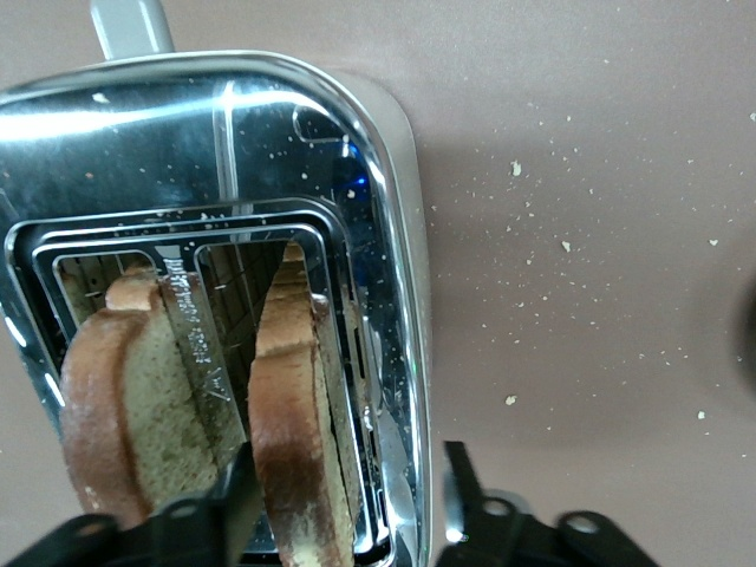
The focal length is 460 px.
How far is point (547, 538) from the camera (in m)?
0.107
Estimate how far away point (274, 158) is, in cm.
13.3
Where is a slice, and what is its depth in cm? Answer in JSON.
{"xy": [135, 442], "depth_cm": 13.1}
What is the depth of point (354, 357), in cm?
15.9
